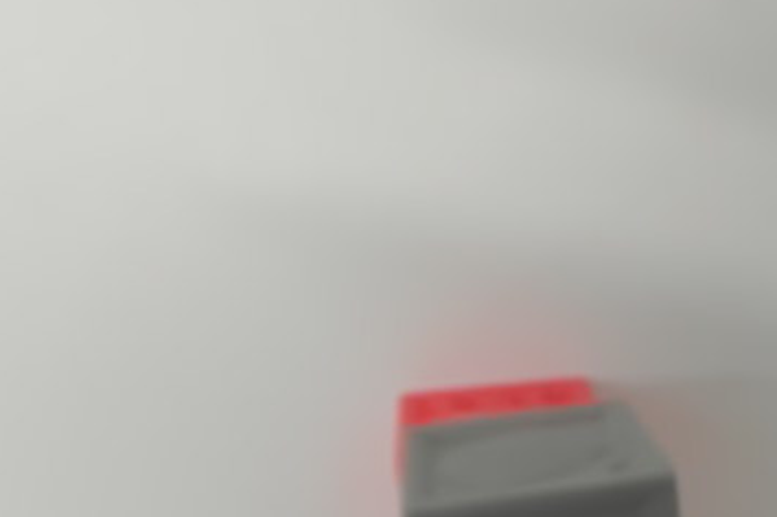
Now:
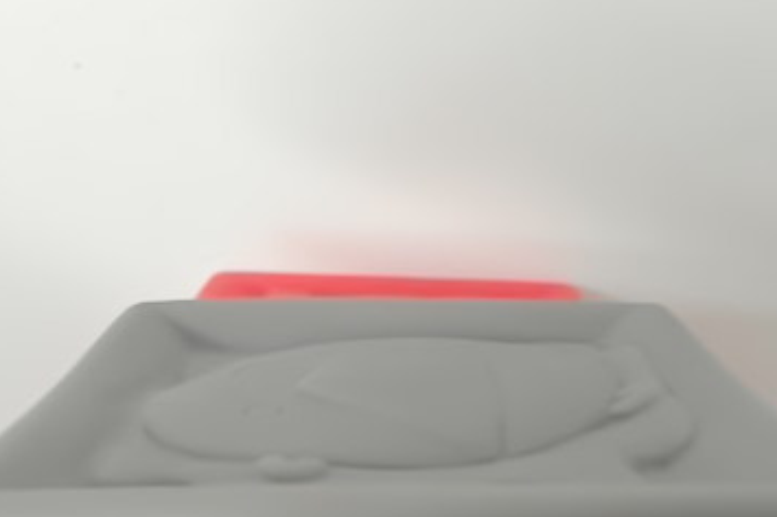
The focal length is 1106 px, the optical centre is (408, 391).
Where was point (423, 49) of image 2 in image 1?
[497, 273]
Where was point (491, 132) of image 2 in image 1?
[536, 307]
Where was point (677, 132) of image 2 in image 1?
[630, 295]
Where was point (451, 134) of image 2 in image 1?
[517, 311]
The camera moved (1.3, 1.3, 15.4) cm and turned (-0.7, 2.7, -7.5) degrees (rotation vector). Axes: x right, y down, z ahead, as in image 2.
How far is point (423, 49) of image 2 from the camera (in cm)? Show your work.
In image 1: (497, 273)
Lens distortion: small
Corrected for the turn = (497, 273) rotated by (0.7, -2.7, 7.5) degrees = (460, 269)
Disparity in y = 269 - 49 = 220 px
Pixels from centre = 269 - 391 = -122 px
Depth = (focal length * move down - pixels from centre * move ahead) / disparity = (1106 * 1.3 - (-122) * 15.4) / 220 = (1437.8 - (-1878.8)) / 220 = 3316.6 / 220 = 15.1 cm
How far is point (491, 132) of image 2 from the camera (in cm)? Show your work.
In image 1: (536, 307)
Lens distortion: small
Corrected for the turn = (536, 307) rotated by (0.7, -2.7, 7.5) degrees = (494, 308)
Disparity in y = 308 - 132 = 176 px
Pixels from centre = 308 - 391 = -83 px
Depth = (focal length * move down - pixels from centre * move ahead) / disparity = (1106 * 1.3 - (-83) * 15.4) / 176 = (1437.8 - (-1278.2)) / 176 = 2716 / 176 = 15.4 cm
